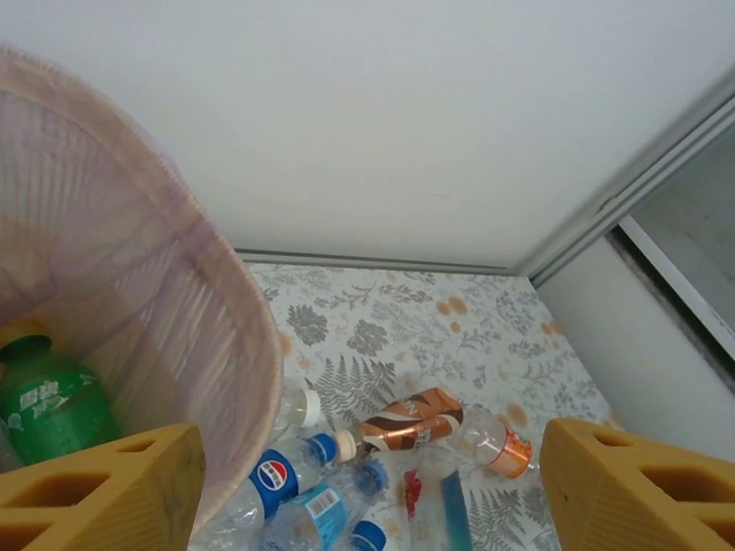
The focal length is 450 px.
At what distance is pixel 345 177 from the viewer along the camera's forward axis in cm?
62.2

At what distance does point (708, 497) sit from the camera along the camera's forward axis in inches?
2.68

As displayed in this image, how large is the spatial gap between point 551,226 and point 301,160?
0.615 m

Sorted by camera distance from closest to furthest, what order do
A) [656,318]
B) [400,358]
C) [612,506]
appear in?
[612,506], [400,358], [656,318]

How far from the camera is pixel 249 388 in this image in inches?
7.42

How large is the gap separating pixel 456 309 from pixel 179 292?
1.984 ft

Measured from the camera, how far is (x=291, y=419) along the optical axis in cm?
46.2

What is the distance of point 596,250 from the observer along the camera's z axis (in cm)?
98.2

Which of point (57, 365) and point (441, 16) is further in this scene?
point (441, 16)

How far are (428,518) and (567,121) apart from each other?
59.6 cm

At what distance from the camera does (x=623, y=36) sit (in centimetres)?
59.3

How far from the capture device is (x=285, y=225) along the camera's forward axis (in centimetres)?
65.7

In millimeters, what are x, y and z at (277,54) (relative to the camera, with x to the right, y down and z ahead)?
(-86, -222, 451)

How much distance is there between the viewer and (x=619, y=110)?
718 mm

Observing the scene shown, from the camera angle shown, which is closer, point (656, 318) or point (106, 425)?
point (106, 425)

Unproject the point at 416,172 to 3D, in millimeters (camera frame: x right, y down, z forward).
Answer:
(79, -152, 667)

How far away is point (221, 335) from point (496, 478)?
1.665ft
